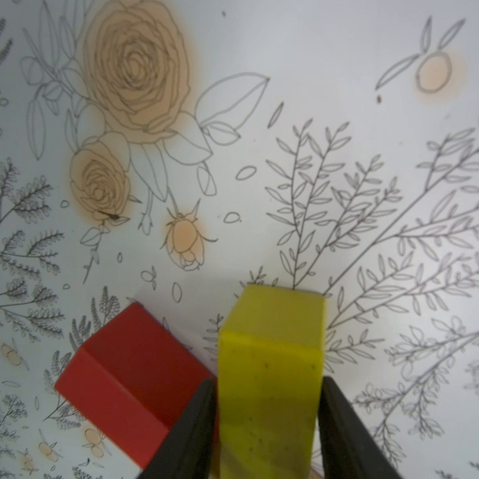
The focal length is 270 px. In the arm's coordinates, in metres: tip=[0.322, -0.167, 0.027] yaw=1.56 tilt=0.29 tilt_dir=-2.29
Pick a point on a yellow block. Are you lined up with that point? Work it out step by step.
Yellow block: pixel (272, 356)
Where the gripper would land: (263, 390)
Error right in the picture ≈ 0.006 m
Error up in the picture ≈ 0.024 m
Picture right, in the arm's axes = (cos(yaw), sin(yaw)) = (cos(1.56), sin(1.56)) = (0.011, 1.000)
Picture up, in the arm's axes = (-sin(yaw), cos(yaw)) = (-1.000, 0.011)
Move = error right × picture right + error up × picture up = 0.006 × (0.011, 1.000) + 0.024 × (-1.000, 0.011) = (-0.024, 0.006) m
New position = tip + move = (0.322, -0.167) + (-0.024, 0.006) = (0.298, -0.161) m
Length of the move = √((-0.024)² + 0.006²) = 0.025 m
Lined up (within 0.02 m)? 0.025 ≥ 0.02, so no
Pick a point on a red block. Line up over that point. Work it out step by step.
Red block: pixel (132, 364)
Where the gripper would land: (263, 390)
Error right in the picture ≈ -0.047 m
Error up in the picture ≈ 0.005 m
Picture right, in the arm's axes = (cos(yaw), sin(yaw)) = (cos(1.56), sin(1.56)) = (0.011, 1.000)
Picture up, in the arm's axes = (-sin(yaw), cos(yaw)) = (-1.000, 0.011)
Move = error right × picture right + error up × picture up = -0.047 × (0.011, 1.000) + 0.005 × (-1.000, 0.011) = (-0.006, -0.047) m
New position = tip + move = (0.322, -0.167) + (-0.006, -0.047) = (0.316, -0.214) m
Length of the move = √((-0.006)² + (-0.047)²) = 0.047 m
Lined up to begin with (within 0.02 m)? 0.047 ≥ 0.02, so no
